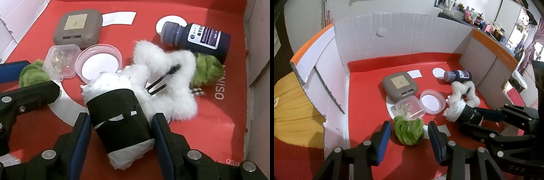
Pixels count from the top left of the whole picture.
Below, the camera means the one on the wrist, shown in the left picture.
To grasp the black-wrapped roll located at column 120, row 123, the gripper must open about 1.2 inches.
